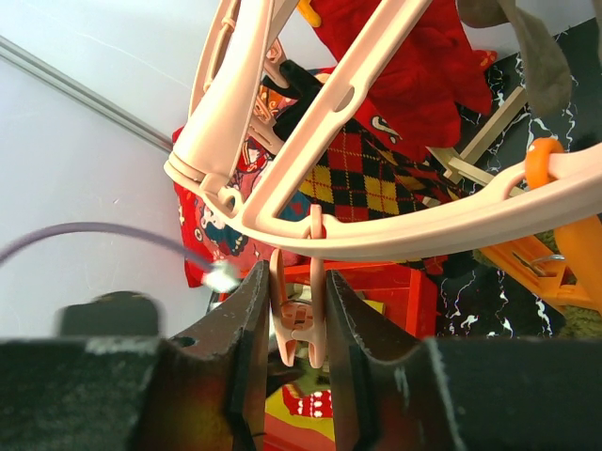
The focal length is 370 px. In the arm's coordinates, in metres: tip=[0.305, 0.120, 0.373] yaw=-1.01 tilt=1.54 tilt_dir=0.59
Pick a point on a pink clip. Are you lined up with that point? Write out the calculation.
Pink clip: at (299, 319)
Going straight down, the gripper lands at: (562, 411)
Error right in the image ≈ 0.007 m (as if seen from straight overhead; perspective puts the point's pixel left of the landing spot)
Error up in the image ≈ -0.022 m (as if seen from straight overhead; perspective puts the point's pixel above the landing spot)
Image right, in the arm's axes = (cos(yaw), sin(yaw)) = (cos(-1.01), sin(-1.01)) = (0.532, -0.847)
Image up, in the arm's axes = (-sin(yaw), cos(yaw)) = (0.847, 0.532)
Move = error right · image right + error up · image up = 0.007 · (0.532, -0.847) + (-0.022) · (0.847, 0.532) = (-0.015, -0.018) m
Goal = tip + move = (0.305, 0.120) + (-0.015, -0.018) = (0.290, 0.102) m
Length of the move = √((-0.015)² + (-0.018)²) = 0.023 m
Lined up (within 0.02 m)? 0.023 ≥ 0.02, so no
